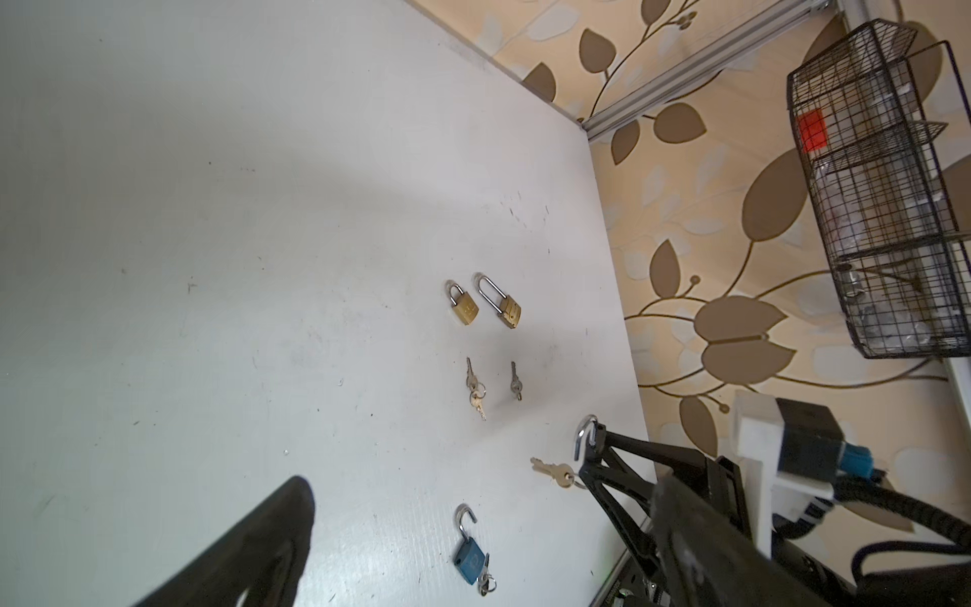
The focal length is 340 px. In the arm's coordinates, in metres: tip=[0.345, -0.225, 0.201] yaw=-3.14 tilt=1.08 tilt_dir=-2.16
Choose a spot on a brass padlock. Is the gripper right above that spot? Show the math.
Brass padlock: at (463, 306)
Spot straight below the gripper: (265, 466)
Offset right in the picture ≈ 0.151 m
Offset up in the picture ≈ 0.135 m
Picture right, in the arm's axes = (cos(yaw), sin(yaw)) = (cos(-3.14), sin(-3.14)) = (-1.000, -0.002)
Picture up, in the arm's axes = (-sin(yaw), cos(yaw)) = (0.002, -1.000)
Move = offset right × picture right + offset up × picture up = 0.151 × (-1.000, -0.002) + 0.135 × (0.002, -1.000) = (-0.151, -0.135) m
New position = tip + move = (0.345, -0.225) + (-0.151, -0.135) = (0.194, -0.360) m
Distance to move = √((-0.151)² + (-0.135)²) = 0.203 m
Lined up (within 0.02 m)? 0.203 ≥ 0.02, so no
